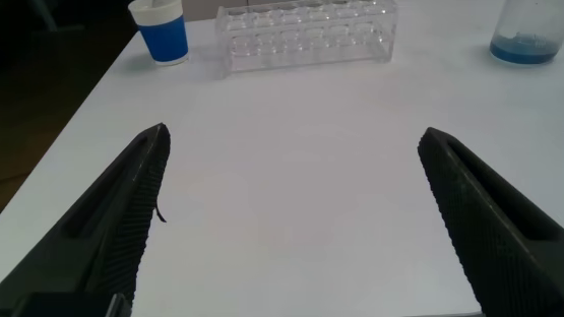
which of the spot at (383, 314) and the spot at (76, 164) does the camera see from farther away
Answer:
The spot at (76, 164)
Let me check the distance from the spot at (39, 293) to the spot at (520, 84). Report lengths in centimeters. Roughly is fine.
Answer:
48 centimetres
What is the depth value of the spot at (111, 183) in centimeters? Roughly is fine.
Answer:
9 centimetres
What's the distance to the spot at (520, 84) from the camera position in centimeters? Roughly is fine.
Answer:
40 centimetres
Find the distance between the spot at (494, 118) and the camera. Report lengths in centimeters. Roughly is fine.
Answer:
36 centimetres
